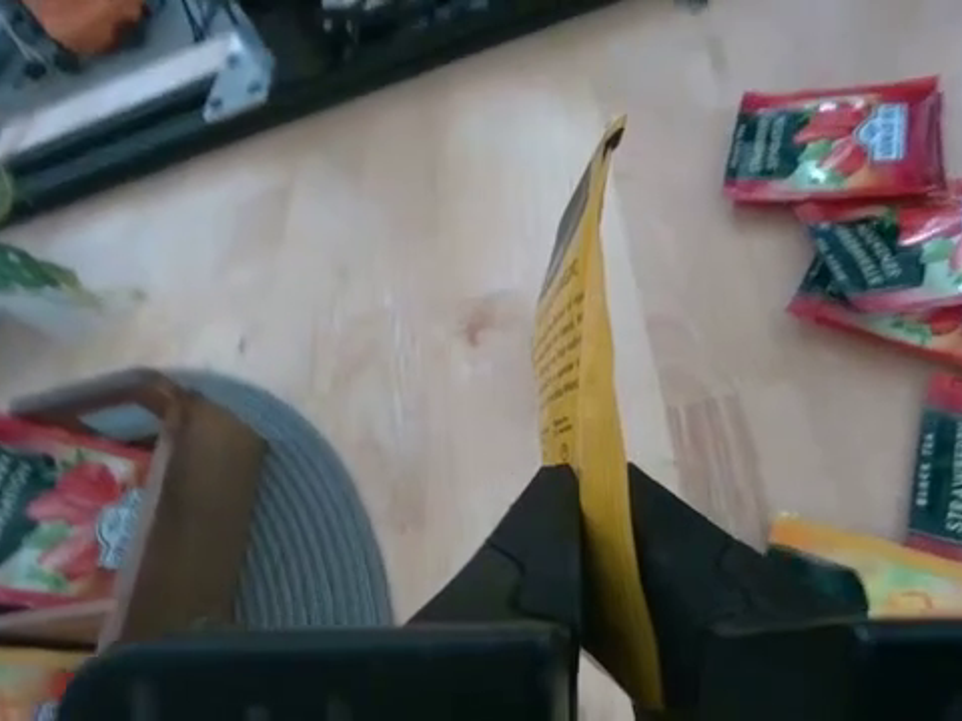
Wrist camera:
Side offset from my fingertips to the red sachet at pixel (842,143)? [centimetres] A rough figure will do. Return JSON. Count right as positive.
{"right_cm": 12}
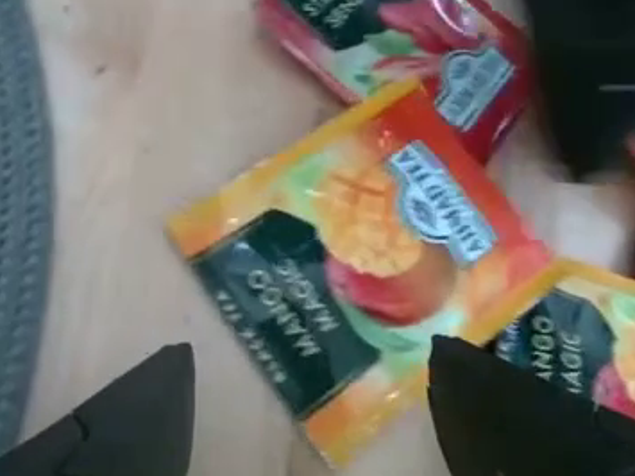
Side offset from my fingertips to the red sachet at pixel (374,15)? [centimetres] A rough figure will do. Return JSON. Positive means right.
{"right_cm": 2}
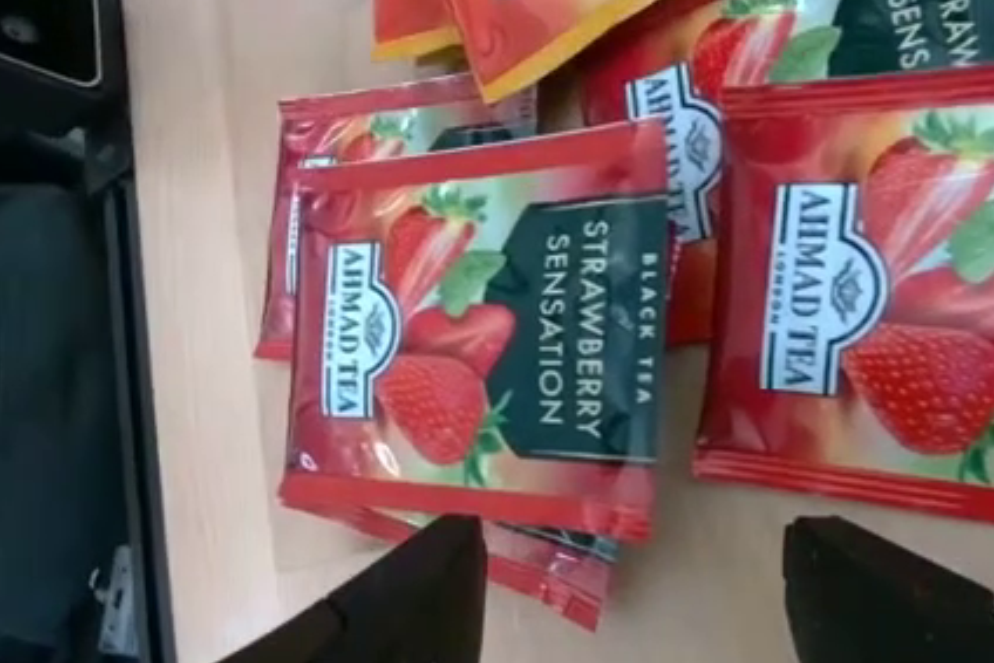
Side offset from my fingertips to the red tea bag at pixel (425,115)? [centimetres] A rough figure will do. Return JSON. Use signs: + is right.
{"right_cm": -4}
